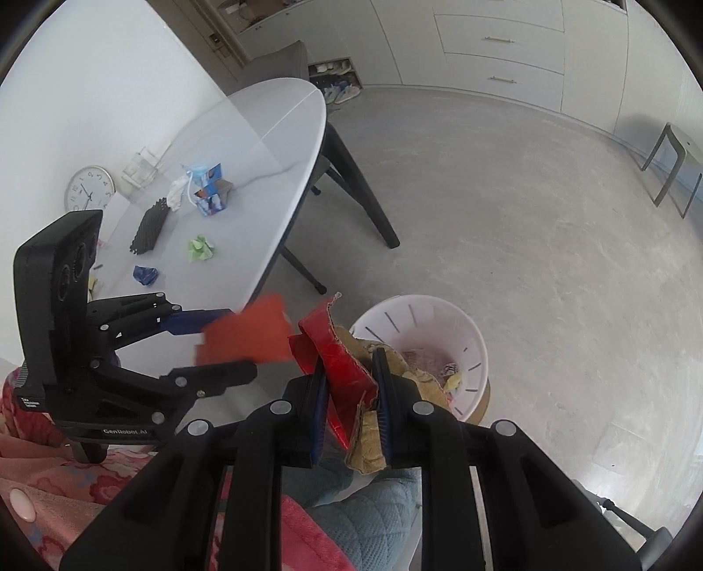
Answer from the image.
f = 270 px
Depth to the white table at 264,145, please.
1. 43 cm
2. 24 cm
1
how far away is the bin at 475,334 from the camera in this shot
1. 39 cm
2. 26 cm
1
How far apart are the crumpled green paper at 201,248 and the bin at 475,334 in real space, point to point?
1. 43 cm
2. 83 cm
1
How far would I have to move to get from the crumpled blue wrapper at 145,275 to the small blue carton at 211,189 in a straight line?
1. 11 cm
2. 20 cm
2
Depth to the face mask at 193,169, please.
1. 95 cm
2. 45 cm
2
